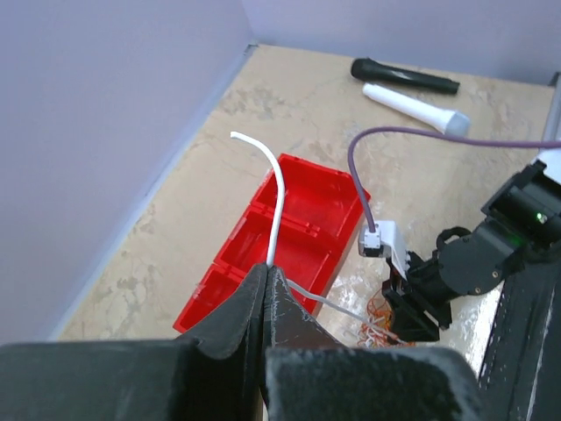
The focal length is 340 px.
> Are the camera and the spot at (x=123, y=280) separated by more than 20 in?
yes
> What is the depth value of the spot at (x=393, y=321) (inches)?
17.6
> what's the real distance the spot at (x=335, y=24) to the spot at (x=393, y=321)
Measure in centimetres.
69.8
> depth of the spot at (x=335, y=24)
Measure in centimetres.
81.4
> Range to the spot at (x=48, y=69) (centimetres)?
55.9
